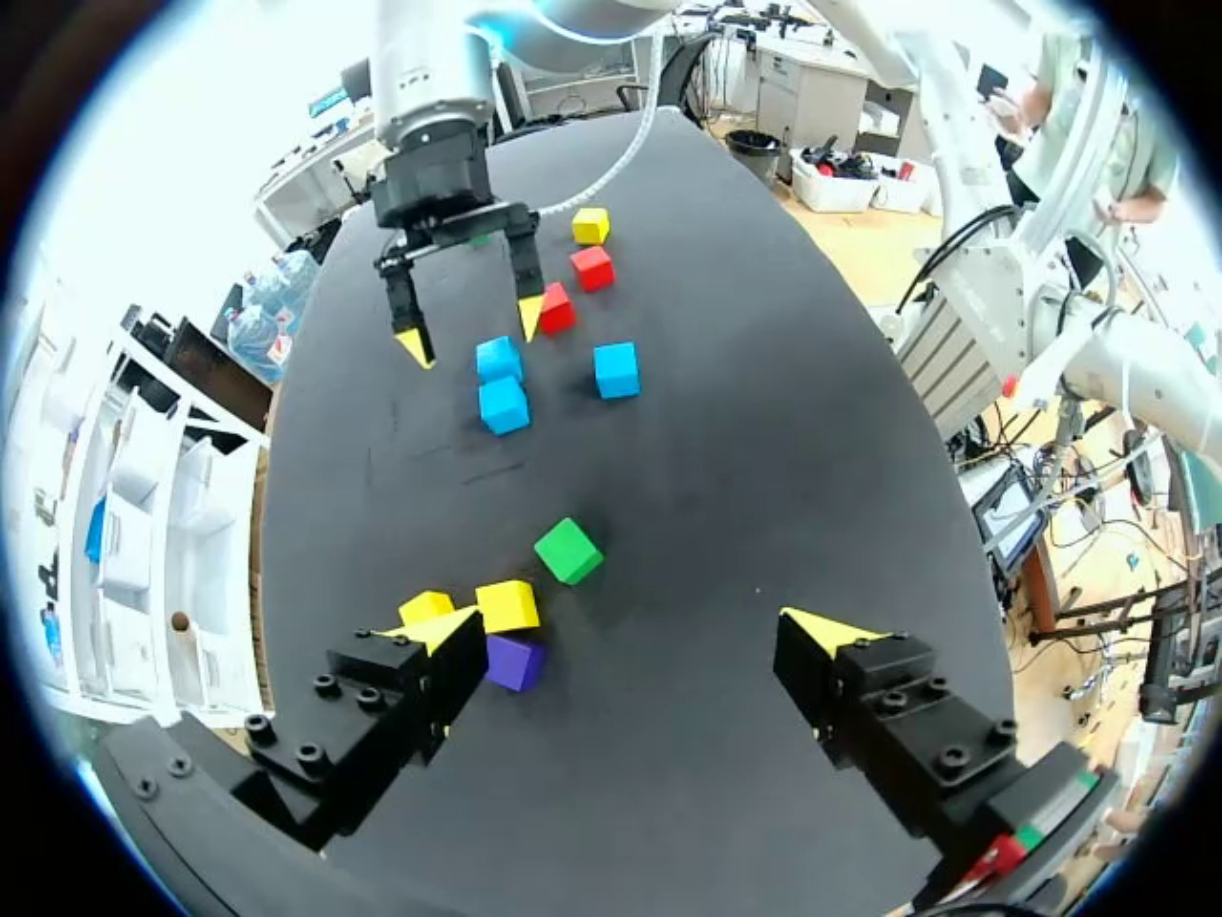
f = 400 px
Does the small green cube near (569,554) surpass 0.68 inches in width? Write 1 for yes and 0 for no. 1
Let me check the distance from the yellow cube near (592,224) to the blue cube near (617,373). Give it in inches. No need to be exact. 8 inches.
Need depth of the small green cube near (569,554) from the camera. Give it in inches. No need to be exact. 10 inches.
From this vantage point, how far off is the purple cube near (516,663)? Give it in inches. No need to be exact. 9 inches.
